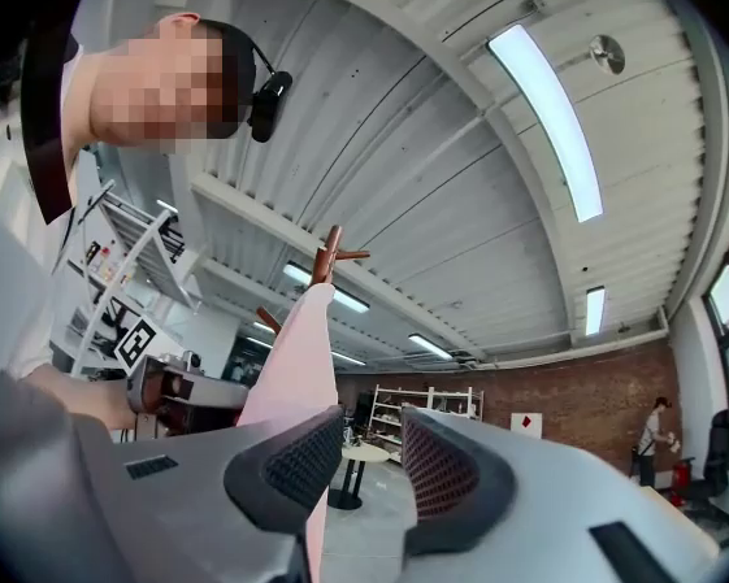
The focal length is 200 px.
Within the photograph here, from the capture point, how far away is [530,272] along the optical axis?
1.723 m

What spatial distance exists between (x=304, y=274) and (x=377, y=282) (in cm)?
92.0

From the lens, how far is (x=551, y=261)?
4.986ft

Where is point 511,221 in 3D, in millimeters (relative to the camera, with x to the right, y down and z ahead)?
(1230, -618, 1388)

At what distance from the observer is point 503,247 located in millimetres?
1620

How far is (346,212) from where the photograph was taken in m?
1.833

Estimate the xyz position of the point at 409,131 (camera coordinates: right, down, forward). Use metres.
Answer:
(0.294, -1.082, 1.116)

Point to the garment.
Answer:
[299,362]

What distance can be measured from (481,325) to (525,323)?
2.309 feet

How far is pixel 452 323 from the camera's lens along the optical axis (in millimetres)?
3047

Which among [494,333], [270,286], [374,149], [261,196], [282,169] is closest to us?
[374,149]

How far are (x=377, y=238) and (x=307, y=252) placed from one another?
81.5cm

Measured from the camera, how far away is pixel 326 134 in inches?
48.82

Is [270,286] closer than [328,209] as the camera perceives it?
No

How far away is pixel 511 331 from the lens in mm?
2759

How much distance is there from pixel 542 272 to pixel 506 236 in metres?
0.693

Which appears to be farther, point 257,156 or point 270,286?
point 270,286

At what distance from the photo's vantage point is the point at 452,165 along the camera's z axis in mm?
1210
